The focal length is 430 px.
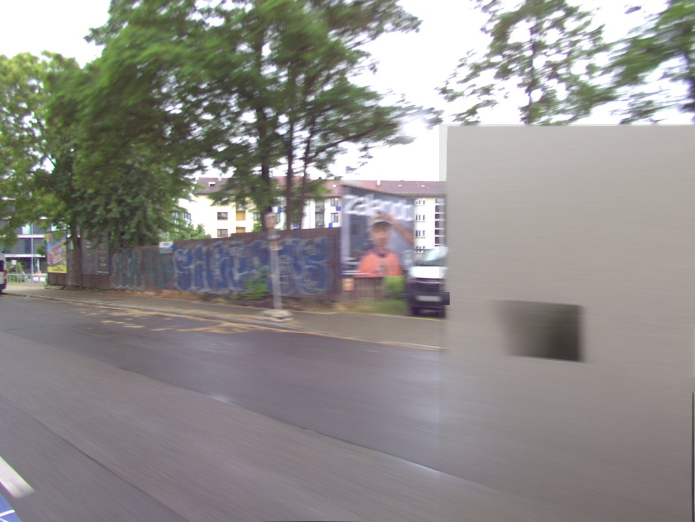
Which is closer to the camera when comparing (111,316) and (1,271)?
(111,316)

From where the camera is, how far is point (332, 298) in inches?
492

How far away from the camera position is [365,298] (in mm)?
13058

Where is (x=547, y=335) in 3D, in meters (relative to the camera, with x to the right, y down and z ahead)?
(3.85, 1.40, 8.70)

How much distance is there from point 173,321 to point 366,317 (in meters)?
5.93

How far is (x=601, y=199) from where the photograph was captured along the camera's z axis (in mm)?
82844

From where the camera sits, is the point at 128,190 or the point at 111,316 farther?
the point at 128,190

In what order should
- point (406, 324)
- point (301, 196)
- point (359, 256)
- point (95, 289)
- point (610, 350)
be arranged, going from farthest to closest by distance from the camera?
1. point (95, 289)
2. point (301, 196)
3. point (359, 256)
4. point (406, 324)
5. point (610, 350)

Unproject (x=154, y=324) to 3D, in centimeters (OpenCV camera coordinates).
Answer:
(-544, 174, 1185)

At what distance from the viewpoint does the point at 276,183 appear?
14.7 metres

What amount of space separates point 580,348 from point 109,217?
2188 centimetres

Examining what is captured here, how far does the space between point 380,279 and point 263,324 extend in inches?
169

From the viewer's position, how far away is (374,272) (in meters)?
13.3

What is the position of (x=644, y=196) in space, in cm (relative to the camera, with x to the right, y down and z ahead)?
(4526, -961, 7015)

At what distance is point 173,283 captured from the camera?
58.3 ft

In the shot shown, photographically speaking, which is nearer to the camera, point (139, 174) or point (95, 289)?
point (139, 174)

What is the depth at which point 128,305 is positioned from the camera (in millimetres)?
17224

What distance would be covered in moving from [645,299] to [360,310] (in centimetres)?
655

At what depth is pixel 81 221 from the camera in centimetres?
2209

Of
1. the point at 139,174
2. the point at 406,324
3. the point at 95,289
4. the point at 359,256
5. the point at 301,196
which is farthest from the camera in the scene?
the point at 95,289

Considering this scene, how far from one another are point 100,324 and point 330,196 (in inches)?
368

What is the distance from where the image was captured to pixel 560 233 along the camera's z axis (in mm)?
56632

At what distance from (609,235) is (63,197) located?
8778cm
